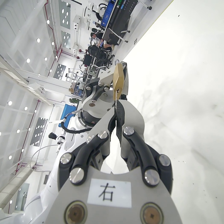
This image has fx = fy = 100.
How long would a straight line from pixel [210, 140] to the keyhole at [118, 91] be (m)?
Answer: 0.16
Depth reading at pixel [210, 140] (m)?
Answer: 0.15
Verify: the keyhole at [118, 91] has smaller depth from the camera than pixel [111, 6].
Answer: Yes.
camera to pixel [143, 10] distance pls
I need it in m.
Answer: 2.21
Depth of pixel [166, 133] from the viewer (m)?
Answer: 0.23
